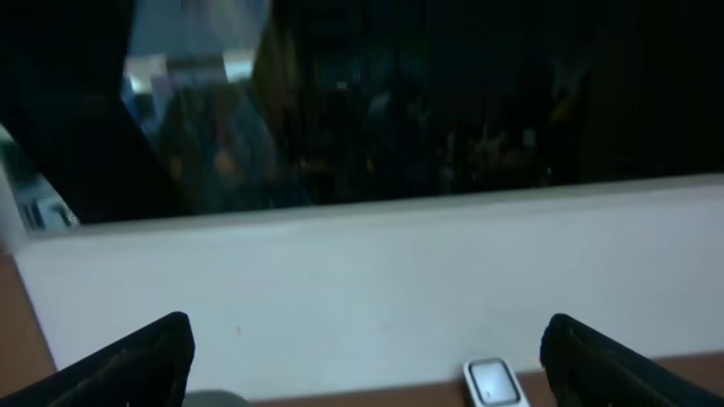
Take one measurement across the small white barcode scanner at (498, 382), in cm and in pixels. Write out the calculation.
Real size: about 9.0 cm
Edges: (466, 382), (518, 382)
Size in the image = 518 - 466 = 52 px
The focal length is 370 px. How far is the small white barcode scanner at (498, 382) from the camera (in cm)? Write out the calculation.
Distance = focal length * real size / size in the image = 370 * 9.0 / 52 = 64.0 cm
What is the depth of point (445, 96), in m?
0.62
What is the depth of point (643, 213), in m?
0.67
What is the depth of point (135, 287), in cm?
64.2
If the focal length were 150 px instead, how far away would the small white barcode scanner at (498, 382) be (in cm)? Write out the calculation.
Distance = focal length * real size / size in the image = 150 * 9.0 / 52 = 26.0 cm
